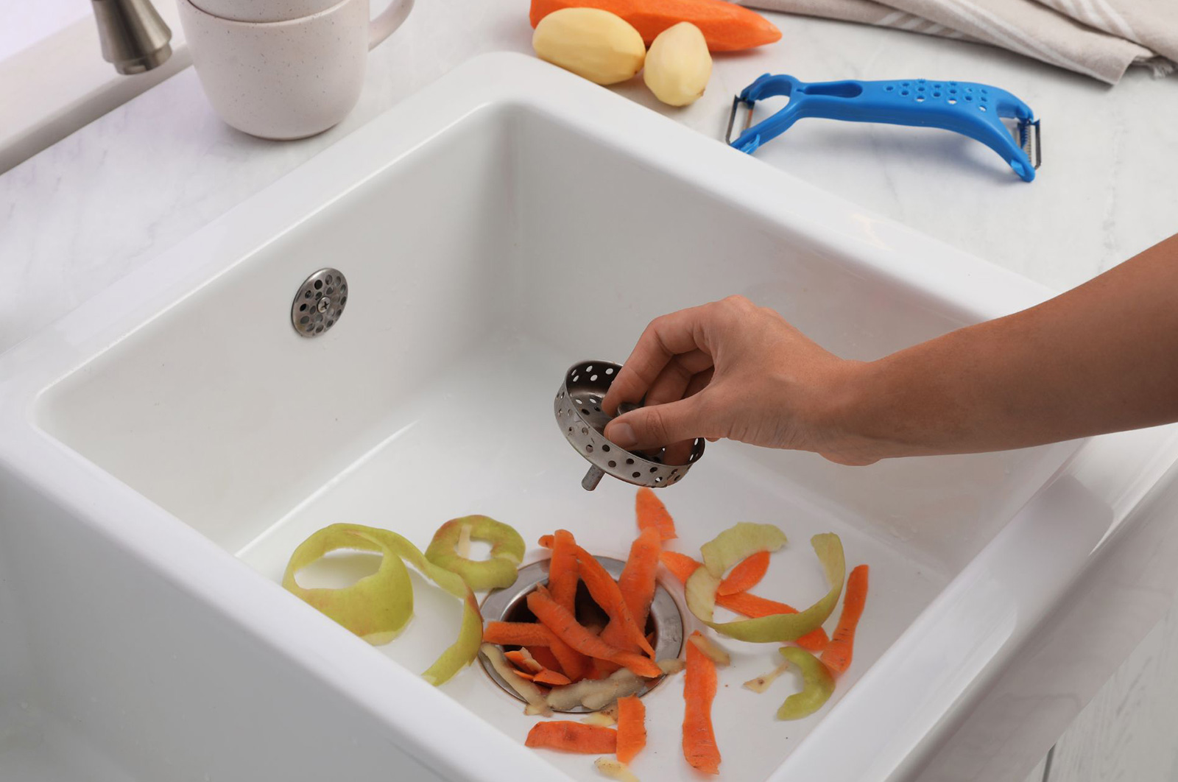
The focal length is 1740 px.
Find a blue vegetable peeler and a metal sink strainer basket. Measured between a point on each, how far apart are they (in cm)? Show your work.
Blue vegetable peeler: pixel (895, 111), depth ≈ 98.3 cm
Metal sink strainer basket: pixel (593, 430), depth ≈ 82.0 cm
Difference in the image plane ≈ 24.5 cm
Depth difference = 98.3 - 82.0 = 16.3 cm
Total distance = √(difference in the image plane² + depth difference²) = √(24.5² + 16.3²) = 29.4 cm
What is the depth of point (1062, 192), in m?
0.969
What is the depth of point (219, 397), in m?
0.889
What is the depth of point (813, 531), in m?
0.959
